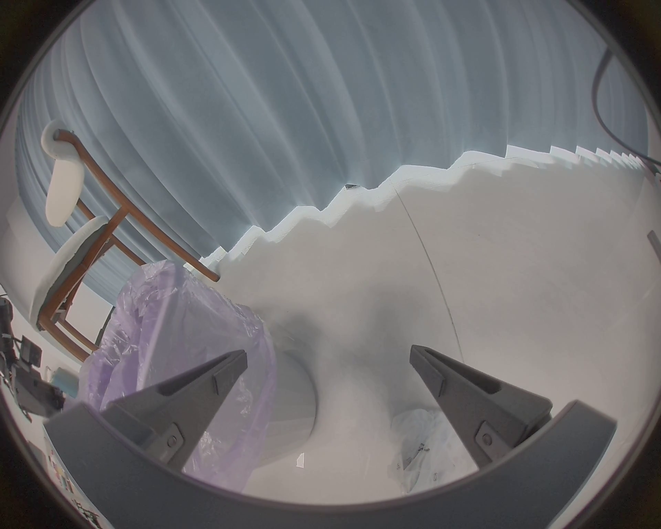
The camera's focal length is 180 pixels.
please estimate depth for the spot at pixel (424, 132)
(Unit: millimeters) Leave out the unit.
359
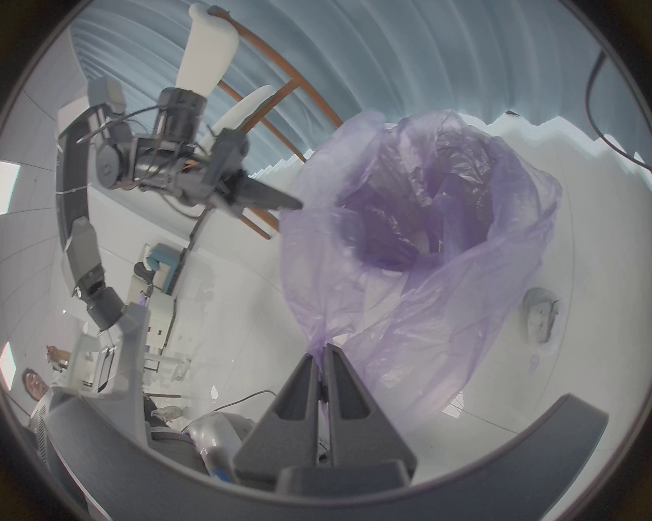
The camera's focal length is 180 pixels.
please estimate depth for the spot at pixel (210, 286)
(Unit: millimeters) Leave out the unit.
1152
